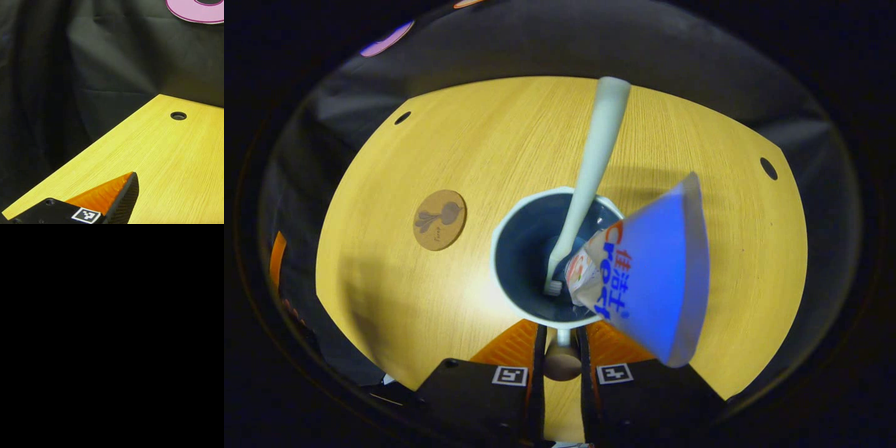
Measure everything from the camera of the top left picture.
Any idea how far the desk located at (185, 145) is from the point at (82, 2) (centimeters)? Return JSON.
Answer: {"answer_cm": 78.6}
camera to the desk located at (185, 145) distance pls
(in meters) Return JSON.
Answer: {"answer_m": 0.424}
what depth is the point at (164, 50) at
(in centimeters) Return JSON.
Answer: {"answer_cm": 58.8}
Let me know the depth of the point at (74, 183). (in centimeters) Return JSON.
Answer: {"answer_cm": 34.4}
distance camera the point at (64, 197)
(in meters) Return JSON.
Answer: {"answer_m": 0.310}
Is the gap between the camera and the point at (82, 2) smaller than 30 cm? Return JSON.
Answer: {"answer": false}
